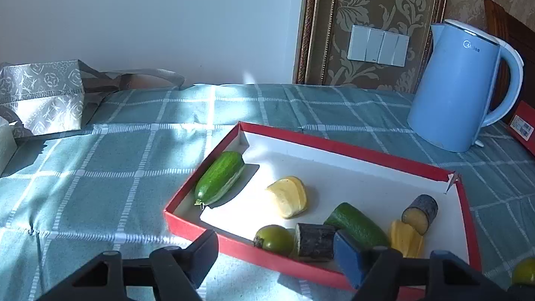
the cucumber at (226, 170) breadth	3 centimetres
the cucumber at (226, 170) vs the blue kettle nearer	The cucumber
